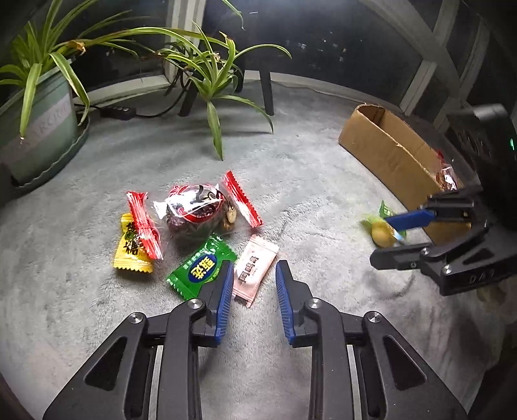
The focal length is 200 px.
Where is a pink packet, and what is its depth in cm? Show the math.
Position in the image: (255, 269)
Edge pixels: (237, 297), (266, 239)
Size in the image = sqrt((266 - 237)^2 + (297 - 239)^2) = 65 px
Actual size ≈ 4.5 cm
Depth = focal length * actual size / size in the image = 200 * 4.5 / 65 = 13.8 cm
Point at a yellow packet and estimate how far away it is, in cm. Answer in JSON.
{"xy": [129, 248], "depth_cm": 11.2}
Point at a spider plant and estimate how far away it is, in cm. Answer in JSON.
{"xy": [210, 80], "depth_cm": 16.5}
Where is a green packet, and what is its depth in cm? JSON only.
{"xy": [200, 268], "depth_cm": 11.8}
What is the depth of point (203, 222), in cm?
12.5
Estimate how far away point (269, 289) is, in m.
0.13
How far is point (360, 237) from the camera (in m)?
0.17
